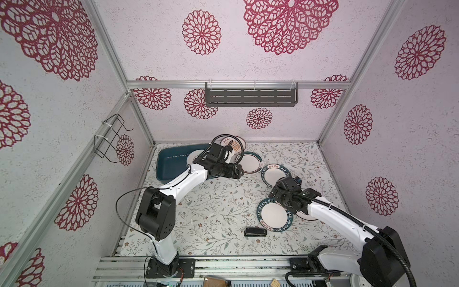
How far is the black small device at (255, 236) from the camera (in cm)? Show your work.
Endpoints: (245, 236), (265, 236)
Actual size ≈ 9.4 cm
Size in the image = 265 - 245 = 20 px
Focal length ≈ 180 px
Depth = focal length × actual size / size in the image = 180 × 9.4 / 20 = 84.6 cm
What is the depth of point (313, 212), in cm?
56.7
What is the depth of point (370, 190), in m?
0.86
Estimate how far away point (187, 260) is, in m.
0.78
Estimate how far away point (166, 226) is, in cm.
48.8
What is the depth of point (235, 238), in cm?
83.6
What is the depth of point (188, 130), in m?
1.22
